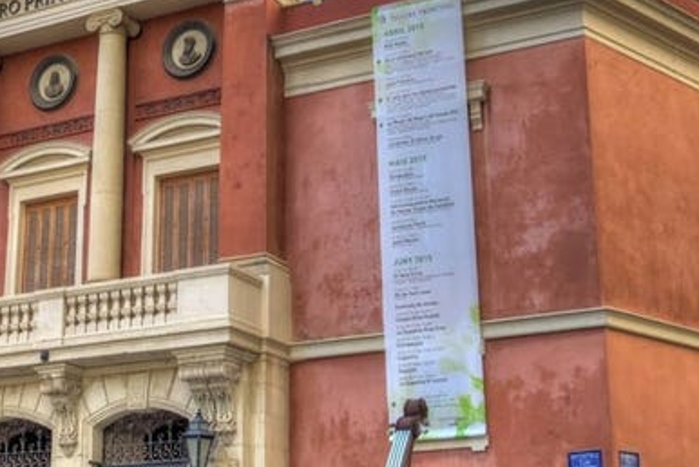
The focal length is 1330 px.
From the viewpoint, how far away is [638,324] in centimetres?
1699

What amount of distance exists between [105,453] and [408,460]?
993 cm

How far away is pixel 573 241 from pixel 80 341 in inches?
266

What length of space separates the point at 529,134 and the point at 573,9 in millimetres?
1723

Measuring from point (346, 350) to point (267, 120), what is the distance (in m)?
3.49

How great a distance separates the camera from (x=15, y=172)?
2106 cm

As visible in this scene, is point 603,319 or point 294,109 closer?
point 603,319

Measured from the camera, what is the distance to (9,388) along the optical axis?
1903cm

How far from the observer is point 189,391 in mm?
17821

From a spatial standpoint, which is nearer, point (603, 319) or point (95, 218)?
point (603, 319)

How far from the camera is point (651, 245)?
17.7m

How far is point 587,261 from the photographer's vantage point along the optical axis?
16.9m

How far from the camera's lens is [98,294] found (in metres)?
18.3

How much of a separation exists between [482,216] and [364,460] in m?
3.59

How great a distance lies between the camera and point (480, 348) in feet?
56.4

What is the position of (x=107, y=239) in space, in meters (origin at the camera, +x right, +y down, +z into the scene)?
(-3.58, 0.09, 19.64)

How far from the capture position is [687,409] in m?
17.5

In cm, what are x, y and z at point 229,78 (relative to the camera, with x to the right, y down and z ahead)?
(-175, -224, 1936)

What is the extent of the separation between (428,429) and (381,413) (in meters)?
0.73

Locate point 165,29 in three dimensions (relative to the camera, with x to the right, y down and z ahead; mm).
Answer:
(-2851, -3155, 20711)
